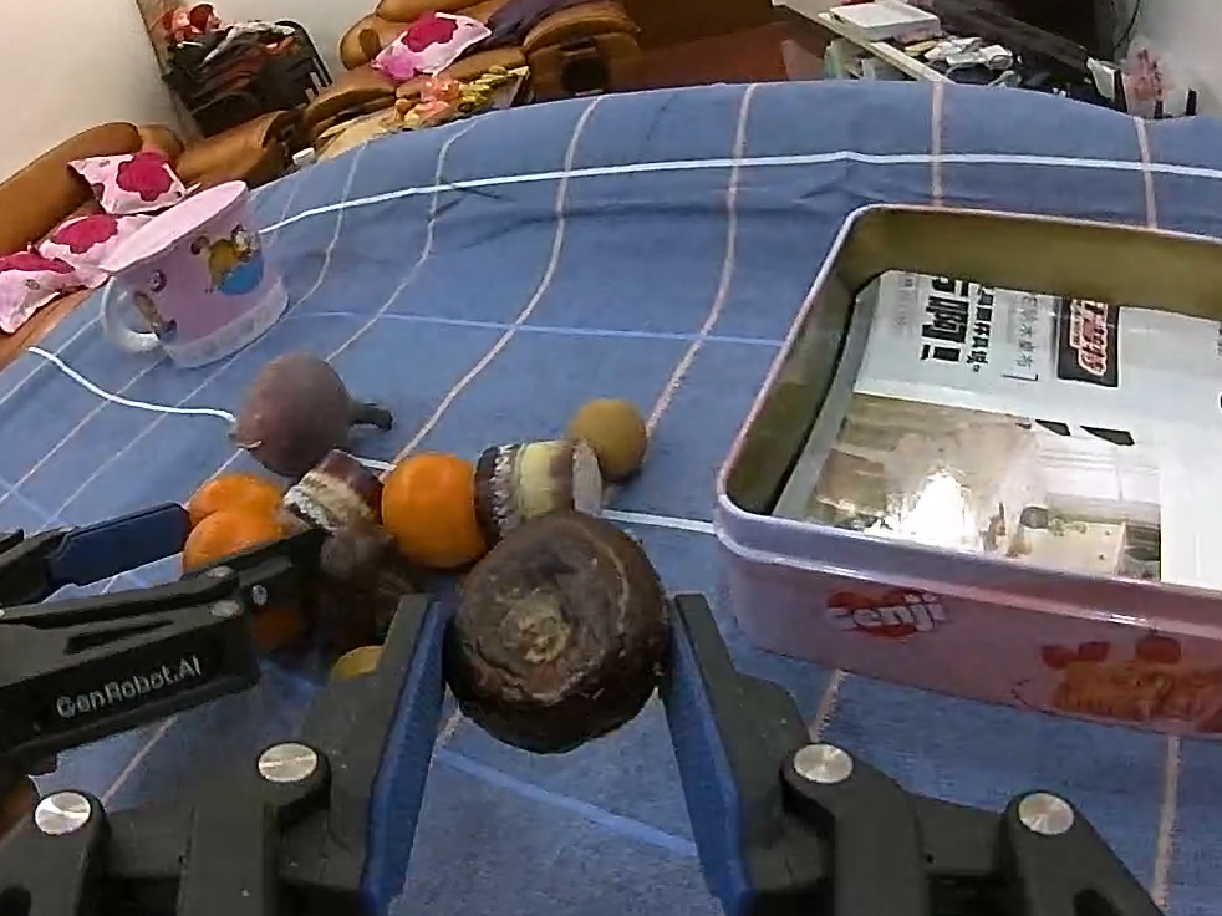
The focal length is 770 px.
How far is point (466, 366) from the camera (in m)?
0.33
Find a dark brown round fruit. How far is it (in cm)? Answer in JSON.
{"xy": [558, 646], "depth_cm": 10.5}
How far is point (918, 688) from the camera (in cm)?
15.8
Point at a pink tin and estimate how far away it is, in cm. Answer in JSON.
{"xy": [1085, 656], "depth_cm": 12.3}
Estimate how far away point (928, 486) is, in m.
0.20
